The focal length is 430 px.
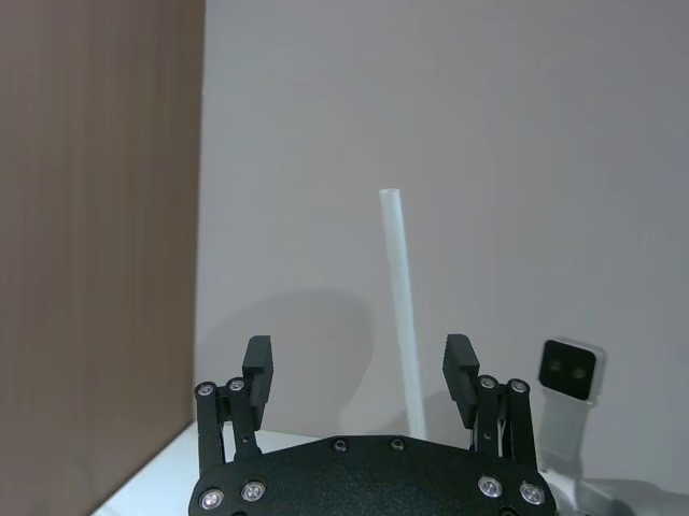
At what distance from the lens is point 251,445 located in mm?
146

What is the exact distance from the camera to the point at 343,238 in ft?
2.444

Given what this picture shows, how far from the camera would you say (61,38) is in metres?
0.460

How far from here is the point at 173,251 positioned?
2.352ft

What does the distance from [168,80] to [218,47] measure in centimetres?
14.7

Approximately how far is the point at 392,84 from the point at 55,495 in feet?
2.424

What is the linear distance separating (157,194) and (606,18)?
2.359ft

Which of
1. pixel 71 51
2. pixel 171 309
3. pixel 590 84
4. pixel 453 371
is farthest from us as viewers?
pixel 171 309

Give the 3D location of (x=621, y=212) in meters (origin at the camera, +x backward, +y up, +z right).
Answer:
(-0.635, 0.072, 0.421)

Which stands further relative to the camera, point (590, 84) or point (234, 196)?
point (234, 196)

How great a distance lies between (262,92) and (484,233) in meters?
0.454

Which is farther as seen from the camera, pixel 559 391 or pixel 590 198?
pixel 590 198

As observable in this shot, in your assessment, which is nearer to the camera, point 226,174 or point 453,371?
point 453,371

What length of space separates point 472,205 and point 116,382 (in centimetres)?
60.0

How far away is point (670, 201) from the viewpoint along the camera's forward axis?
0.618 metres

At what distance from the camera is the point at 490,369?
0.709 metres

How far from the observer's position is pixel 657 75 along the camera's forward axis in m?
0.604

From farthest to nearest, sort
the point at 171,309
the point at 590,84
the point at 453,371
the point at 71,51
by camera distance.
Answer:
the point at 171,309
the point at 590,84
the point at 71,51
the point at 453,371

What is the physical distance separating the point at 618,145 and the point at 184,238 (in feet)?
2.342

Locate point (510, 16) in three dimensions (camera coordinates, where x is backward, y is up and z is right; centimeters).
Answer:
(-63.7, 37.0, 25.4)

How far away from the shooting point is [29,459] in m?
0.467

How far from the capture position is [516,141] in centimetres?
65.8

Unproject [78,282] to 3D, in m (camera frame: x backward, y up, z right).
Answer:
(-0.518, -0.027, -0.327)
